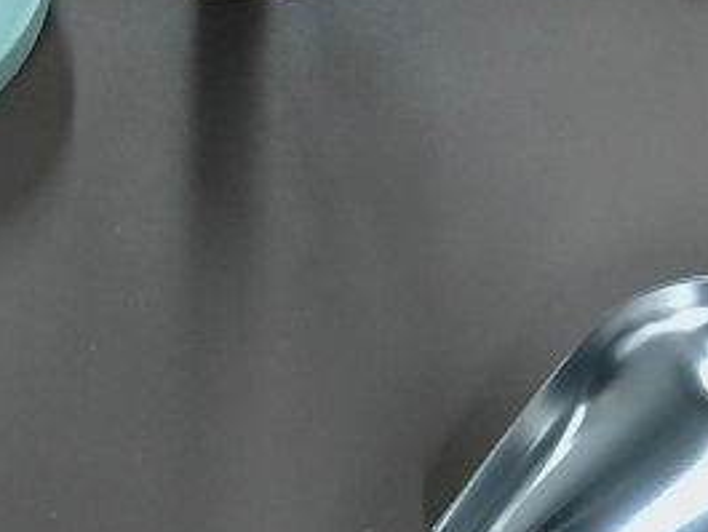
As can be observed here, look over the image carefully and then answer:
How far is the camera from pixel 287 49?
1.504 feet

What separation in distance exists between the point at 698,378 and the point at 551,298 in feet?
0.196

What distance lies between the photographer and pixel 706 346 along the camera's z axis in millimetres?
402

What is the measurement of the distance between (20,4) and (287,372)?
15.8 cm

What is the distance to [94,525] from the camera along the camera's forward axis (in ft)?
1.335

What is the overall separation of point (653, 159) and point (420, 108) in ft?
0.278

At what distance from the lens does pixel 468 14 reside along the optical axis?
0.466 metres

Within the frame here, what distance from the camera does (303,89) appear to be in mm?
454

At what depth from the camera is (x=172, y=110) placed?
450mm

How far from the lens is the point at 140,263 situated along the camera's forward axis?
0.433 m

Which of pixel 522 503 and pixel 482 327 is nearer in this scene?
pixel 522 503

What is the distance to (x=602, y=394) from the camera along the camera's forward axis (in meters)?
0.394

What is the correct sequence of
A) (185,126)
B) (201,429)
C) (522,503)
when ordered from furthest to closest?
(185,126) > (201,429) > (522,503)

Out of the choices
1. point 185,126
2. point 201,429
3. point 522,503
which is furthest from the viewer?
point 185,126

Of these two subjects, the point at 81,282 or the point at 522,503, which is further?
the point at 81,282

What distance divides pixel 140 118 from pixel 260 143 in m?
0.044

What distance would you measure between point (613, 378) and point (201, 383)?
13.7 centimetres

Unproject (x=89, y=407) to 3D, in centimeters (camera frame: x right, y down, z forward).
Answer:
(-9.1, 4.8, 41.8)

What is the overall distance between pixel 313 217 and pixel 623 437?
0.131m

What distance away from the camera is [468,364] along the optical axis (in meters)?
0.429

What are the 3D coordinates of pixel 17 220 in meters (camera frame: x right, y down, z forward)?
(-0.119, -0.016, 0.435)

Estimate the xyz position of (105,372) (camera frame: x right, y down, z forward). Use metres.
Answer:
(-0.086, 0.037, 0.422)
